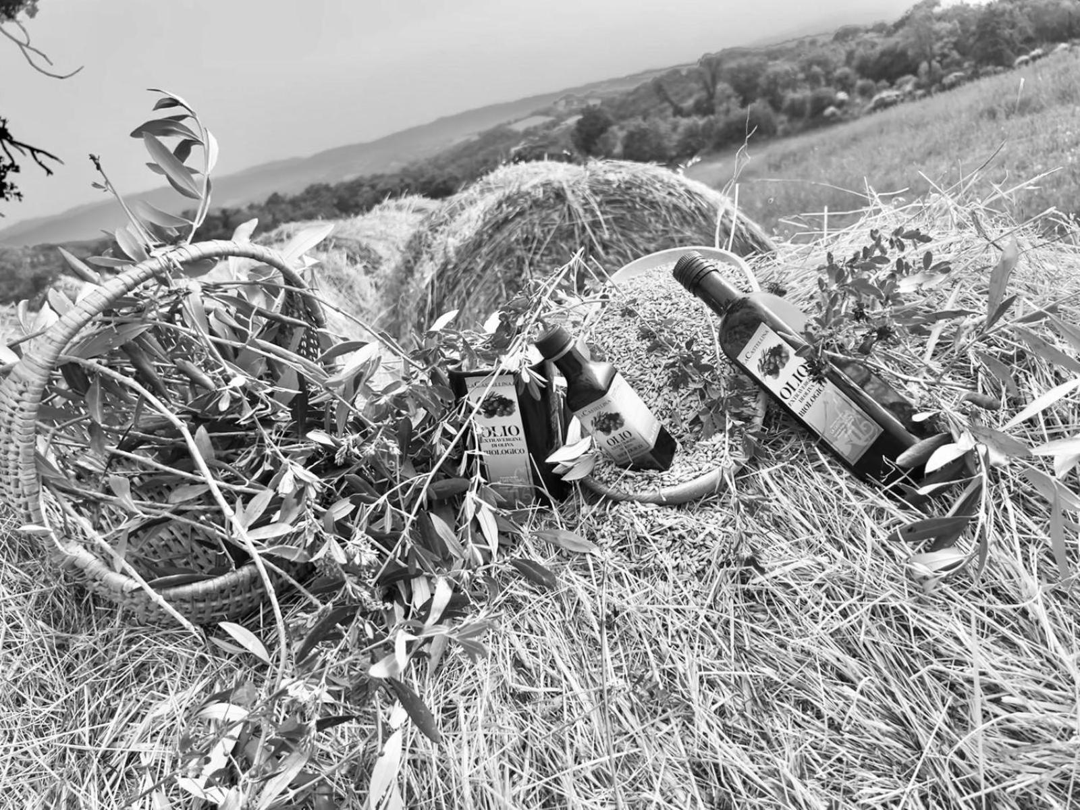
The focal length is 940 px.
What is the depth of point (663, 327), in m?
0.945
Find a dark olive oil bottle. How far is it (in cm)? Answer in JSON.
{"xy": [793, 377], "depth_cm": 81.6}
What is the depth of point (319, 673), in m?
0.733
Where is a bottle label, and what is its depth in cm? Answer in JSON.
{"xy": [809, 394], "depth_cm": 81.5}
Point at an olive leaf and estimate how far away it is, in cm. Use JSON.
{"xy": [1000, 279], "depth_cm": 77.0}
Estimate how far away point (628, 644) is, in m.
0.762
